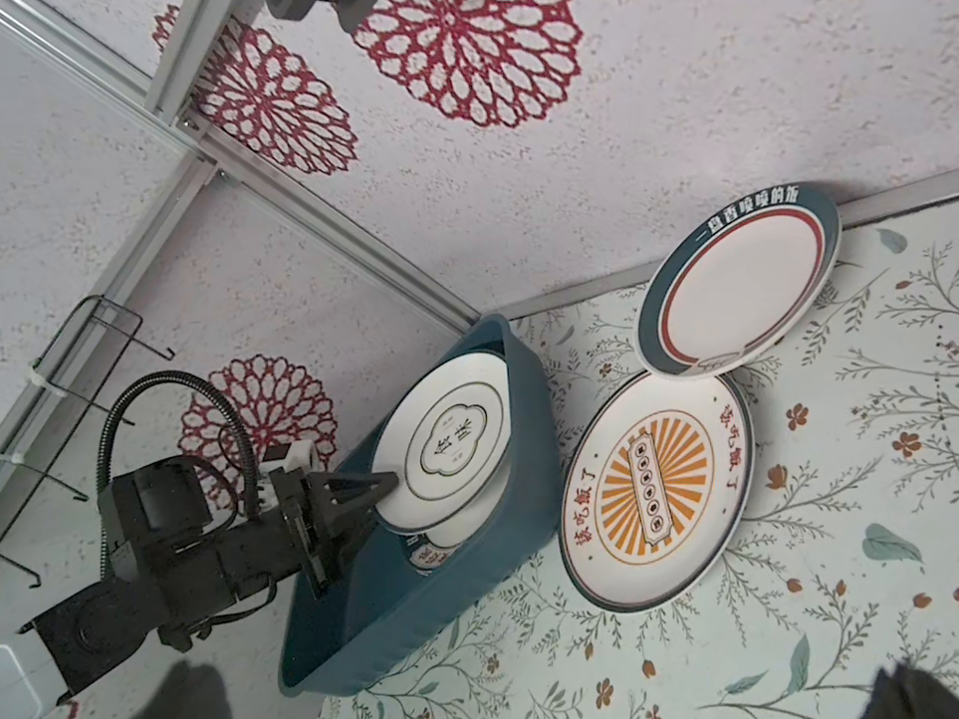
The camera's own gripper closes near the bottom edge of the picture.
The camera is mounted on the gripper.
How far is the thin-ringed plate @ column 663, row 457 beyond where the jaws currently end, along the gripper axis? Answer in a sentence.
Counting only the direction the gripper points, the thin-ringed plate @ column 663, row 457 is ahead of the jaw tips by 343 millimeters.
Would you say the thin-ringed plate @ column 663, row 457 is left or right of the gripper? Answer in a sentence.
In the photo, the thin-ringed plate @ column 663, row 457 is found to the right of the gripper.
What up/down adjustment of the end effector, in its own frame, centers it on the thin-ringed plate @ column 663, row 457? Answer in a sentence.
The up/down offset of the thin-ringed plate @ column 663, row 457 from the tool axis, in the gripper frame, is 219 millimeters down.
